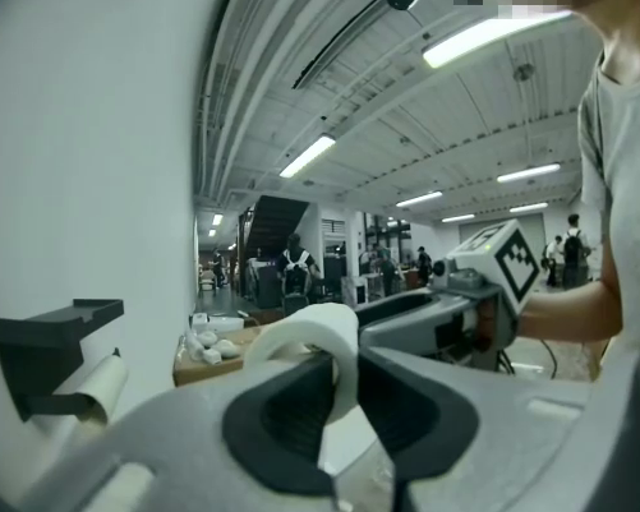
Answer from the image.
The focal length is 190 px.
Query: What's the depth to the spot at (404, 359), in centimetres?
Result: 8 cm
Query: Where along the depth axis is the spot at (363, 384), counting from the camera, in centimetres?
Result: 9 cm
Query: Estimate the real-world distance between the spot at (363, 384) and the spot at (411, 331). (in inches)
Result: 2 in
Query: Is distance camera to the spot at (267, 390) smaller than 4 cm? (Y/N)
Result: N
